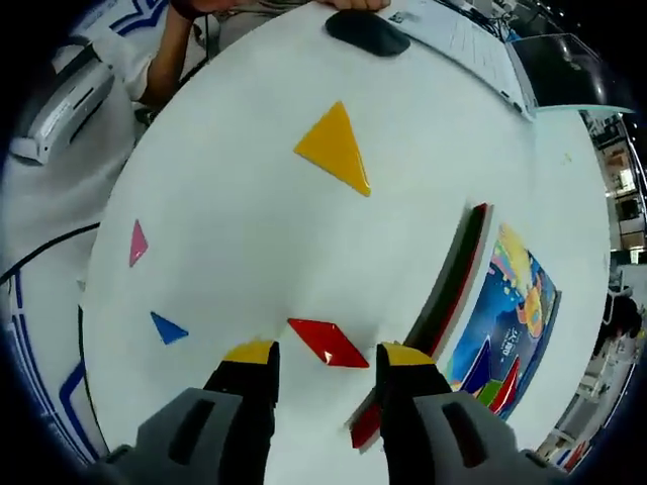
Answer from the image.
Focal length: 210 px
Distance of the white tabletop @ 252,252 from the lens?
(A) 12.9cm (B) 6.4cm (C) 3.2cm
A
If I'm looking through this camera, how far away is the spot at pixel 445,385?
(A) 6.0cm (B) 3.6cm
A
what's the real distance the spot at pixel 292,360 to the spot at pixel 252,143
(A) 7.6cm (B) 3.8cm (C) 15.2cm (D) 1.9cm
C
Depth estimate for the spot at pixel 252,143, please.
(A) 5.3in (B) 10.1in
A
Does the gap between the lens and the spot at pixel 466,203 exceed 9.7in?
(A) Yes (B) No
B
